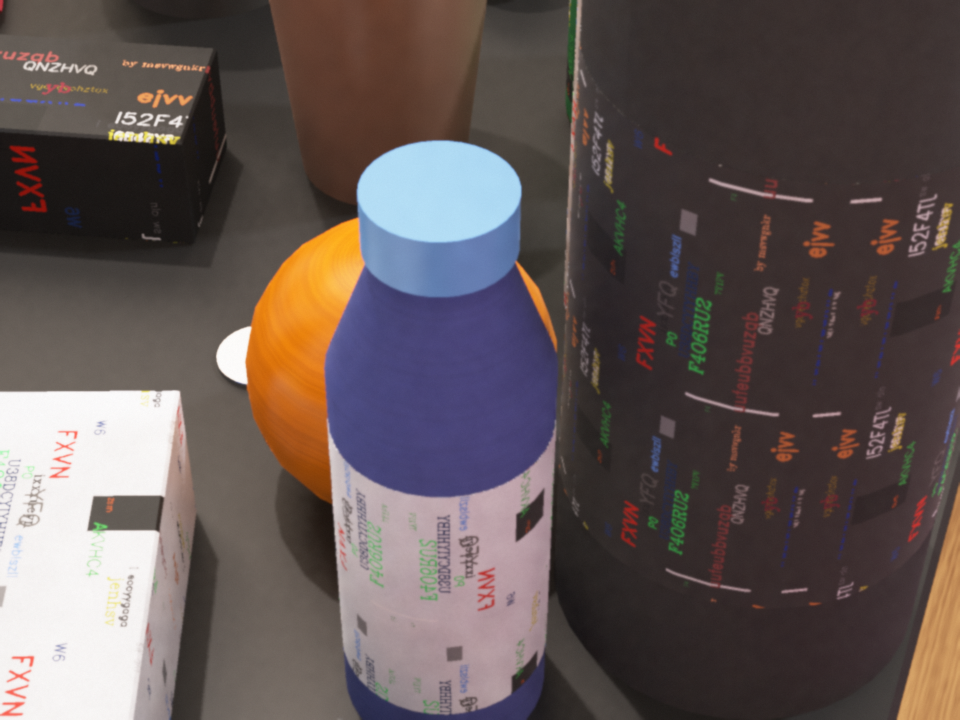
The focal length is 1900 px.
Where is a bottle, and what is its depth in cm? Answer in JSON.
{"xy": [442, 445], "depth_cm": 36.0}
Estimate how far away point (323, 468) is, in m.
0.45
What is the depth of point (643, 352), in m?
0.37
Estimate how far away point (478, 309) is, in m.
0.35
